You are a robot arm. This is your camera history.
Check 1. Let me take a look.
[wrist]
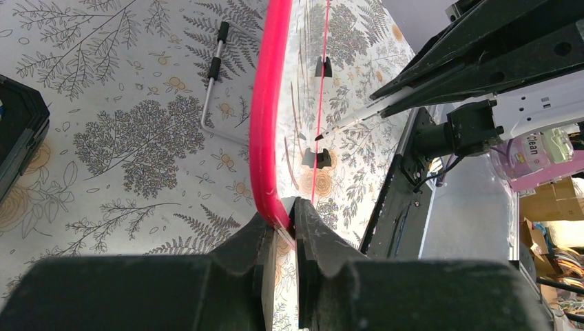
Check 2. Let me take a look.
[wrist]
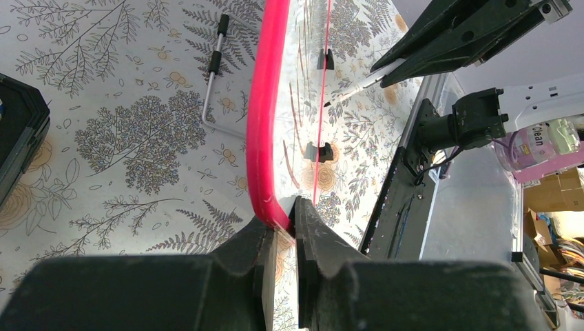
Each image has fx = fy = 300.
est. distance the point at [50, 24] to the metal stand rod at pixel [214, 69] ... 144 millimeters
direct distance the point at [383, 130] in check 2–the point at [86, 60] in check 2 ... 436 millimeters
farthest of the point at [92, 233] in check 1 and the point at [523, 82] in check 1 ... the point at [92, 233] in check 1
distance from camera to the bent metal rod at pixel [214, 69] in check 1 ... 338 millimeters
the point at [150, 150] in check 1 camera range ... 279 millimeters
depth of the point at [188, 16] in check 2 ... 330 millimeters
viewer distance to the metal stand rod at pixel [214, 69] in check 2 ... 332 millimeters
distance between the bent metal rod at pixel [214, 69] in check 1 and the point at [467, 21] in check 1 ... 253 millimeters
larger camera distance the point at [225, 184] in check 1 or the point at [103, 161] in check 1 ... the point at [225, 184] in check 1
